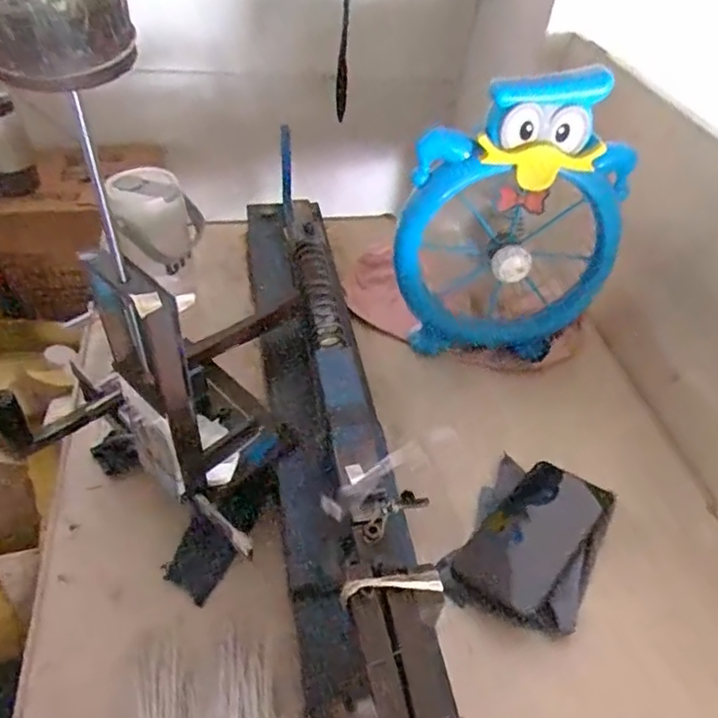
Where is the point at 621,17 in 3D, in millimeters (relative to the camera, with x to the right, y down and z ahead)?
(408, -529, 941)

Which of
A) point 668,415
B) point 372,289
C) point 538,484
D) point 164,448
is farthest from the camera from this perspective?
point 372,289

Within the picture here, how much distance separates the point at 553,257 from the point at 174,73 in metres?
0.83

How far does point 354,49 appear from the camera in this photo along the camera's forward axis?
3.170 ft

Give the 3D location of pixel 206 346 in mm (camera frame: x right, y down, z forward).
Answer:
(-147, -12, 586)

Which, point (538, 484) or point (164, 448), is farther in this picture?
point (538, 484)

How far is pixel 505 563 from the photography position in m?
0.50

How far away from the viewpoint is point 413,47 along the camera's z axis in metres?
1.02

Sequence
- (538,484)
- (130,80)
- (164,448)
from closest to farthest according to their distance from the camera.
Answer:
1. (164,448)
2. (538,484)
3. (130,80)

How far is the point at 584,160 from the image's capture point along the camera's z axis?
552 mm

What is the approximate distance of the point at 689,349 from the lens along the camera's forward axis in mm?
626

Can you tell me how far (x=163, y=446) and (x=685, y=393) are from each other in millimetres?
512

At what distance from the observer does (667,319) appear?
25.46 inches

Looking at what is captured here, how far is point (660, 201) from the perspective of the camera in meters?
0.64

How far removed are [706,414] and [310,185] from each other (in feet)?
3.12

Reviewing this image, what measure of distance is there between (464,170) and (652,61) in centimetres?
74.4

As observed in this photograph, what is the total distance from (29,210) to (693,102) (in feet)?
4.13

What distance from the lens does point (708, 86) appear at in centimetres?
119.6

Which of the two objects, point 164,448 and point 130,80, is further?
point 130,80

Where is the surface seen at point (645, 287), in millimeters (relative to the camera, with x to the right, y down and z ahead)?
(315, -79, 667)

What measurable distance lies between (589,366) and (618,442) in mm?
100

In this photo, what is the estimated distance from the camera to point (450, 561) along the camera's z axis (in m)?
0.52

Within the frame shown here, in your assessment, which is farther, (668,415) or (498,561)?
(668,415)
